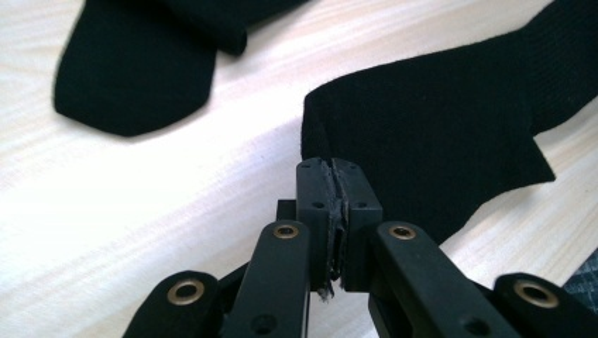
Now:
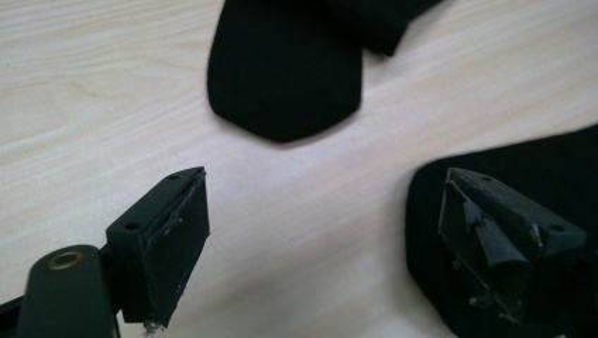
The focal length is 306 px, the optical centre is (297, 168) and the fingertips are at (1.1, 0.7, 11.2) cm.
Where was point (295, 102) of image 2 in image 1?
[142, 99]
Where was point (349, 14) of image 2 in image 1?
[190, 18]
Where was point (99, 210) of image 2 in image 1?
out of view
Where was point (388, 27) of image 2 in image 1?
[227, 29]
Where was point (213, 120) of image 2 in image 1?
[59, 119]
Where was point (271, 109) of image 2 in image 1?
[116, 107]
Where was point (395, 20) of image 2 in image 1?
[232, 22]
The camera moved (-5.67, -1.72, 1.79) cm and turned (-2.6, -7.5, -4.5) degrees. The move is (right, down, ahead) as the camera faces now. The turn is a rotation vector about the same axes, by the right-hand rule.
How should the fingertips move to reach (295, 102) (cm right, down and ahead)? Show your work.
Same point in image 1: (142, 99)
Lens distortion: small
With the camera's turn undone = (142, 99) rotated by (2.6, 7.5, 4.5) degrees = (194, 78)
Parallax in x = 194 - 295 = -101 px
Pixels from centre = 194 - 297 = -103 px
Depth = (focal length * move right - pixels from centre * move ahead) / parallax = (306 * (-5.67) - (-103) * 1.79) / (-101) = (-1735.02 - (-184.37)) / (-101) = -1550.65 / (-101) = 15.4 cm
Right of the camera = (x - centre x) * depth / focal length = (295 - 297) * 15.4 / 306 = -0.1 cm
Down from the camera = (y - centre y) * depth / focal length = (102 - 168) * 15.4 / 306 = -3.3 cm
From the fingertips = (right, down, depth) - fingertips = (-0.1, -3.3, 15.4) - (1.1, 0.7, 11.2) = (-1.2, -4.0, 4.2) cm
If I closed now, would that point be between the fingertips? no
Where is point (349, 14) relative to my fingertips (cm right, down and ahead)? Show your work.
Same point in image 1: (190, 18)
Lens distortion: small
With the camera's turn undone = (190, 18) rotated by (2.6, 7.5, 4.5) degrees = (244, -1)
Parallax in x = 244 - 349 = -105 px
Pixels from centre = 244 - 297 = -53 px
Depth = (focal length * move right - pixels from centre * move ahead) / parallax = (306 * (-5.67) - (-53) * 1.79) / (-105) = (-1735.02 - (-94.87)) / (-105) = -1640.15 / (-105) = 15.6 cm
Right of the camera = (x - centre x) * depth / focal length = (349 - 297) * 15.6 / 306 = 2.7 cm
Down from the camera = (y - centre y) * depth / focal length = (14 - 168) * 15.6 / 306 = -7.9 cm
From the fingertips = (right, down, depth) - fingertips = (2.7, -7.9, 15.6) - (1.1, 0.7, 11.2) = (1.6, -8.6, 4.4) cm
If I closed now, would that point be between the fingertips? no
